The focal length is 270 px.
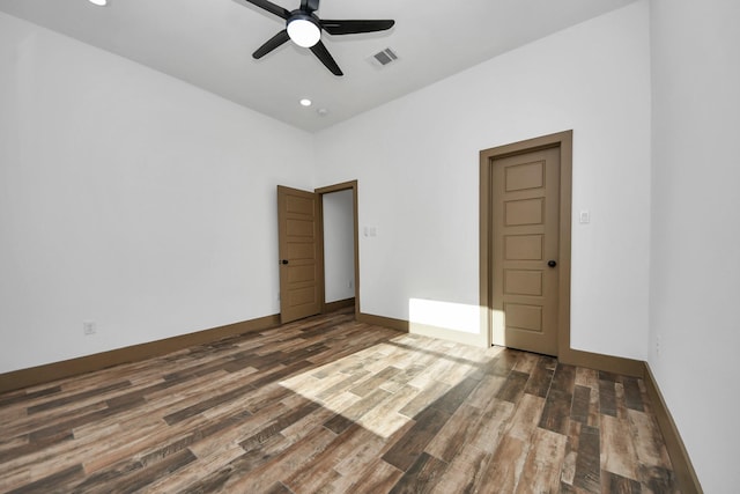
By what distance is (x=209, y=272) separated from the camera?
368 cm

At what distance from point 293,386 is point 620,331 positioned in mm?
2932

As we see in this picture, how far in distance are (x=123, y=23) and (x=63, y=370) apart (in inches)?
131

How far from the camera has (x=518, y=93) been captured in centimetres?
293

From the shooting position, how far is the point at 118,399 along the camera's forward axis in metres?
2.23

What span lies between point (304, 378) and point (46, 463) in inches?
61.7

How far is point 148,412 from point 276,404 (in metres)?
0.95

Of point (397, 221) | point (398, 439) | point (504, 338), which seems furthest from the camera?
point (397, 221)

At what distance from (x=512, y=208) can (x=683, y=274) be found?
5.73ft

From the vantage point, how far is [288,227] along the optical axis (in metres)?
4.51

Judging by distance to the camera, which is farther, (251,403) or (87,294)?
(87,294)

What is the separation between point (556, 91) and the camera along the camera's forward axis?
272cm

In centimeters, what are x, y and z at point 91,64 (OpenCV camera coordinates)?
(-287, -188, 282)

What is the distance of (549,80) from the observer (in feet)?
9.06

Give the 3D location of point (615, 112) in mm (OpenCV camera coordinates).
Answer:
(2188, -1194, 2438)

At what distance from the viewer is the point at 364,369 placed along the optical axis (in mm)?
2660

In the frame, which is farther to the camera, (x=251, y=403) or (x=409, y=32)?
(x=409, y=32)

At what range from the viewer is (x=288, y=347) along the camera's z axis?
130 inches

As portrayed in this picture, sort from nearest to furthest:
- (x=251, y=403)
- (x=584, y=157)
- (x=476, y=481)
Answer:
(x=476, y=481) → (x=251, y=403) → (x=584, y=157)

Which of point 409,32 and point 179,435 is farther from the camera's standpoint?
point 409,32

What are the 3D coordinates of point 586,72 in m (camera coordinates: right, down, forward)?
(2.04, -1.64, 2.57)

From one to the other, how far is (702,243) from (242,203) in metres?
4.42

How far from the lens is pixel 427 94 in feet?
11.8
